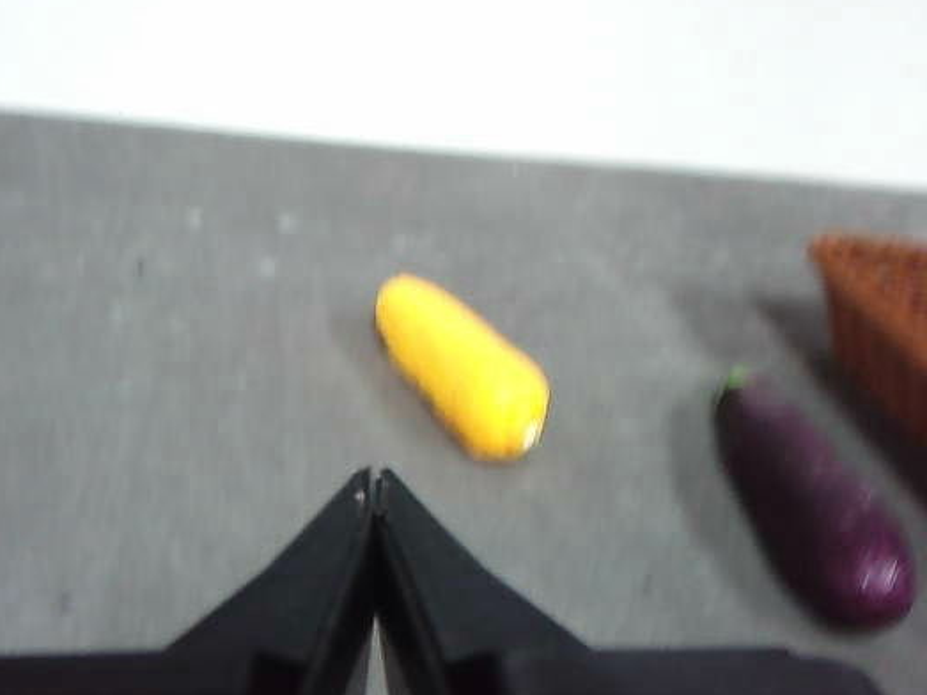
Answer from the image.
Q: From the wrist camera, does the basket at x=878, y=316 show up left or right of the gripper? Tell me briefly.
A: My answer: right.
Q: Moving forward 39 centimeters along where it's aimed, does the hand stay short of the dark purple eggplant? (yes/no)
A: No.
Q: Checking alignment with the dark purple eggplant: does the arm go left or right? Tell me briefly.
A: I'd say right.
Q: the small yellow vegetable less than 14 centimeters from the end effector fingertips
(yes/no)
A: No.
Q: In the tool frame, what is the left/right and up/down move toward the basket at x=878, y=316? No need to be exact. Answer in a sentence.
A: It's 27 centimeters right and 7 centimeters down in the gripper's frame.
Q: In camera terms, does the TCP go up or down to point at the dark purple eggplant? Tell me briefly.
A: Nudge it down.
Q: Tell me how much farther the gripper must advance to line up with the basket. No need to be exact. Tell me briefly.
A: That'd be 30 centimeters.
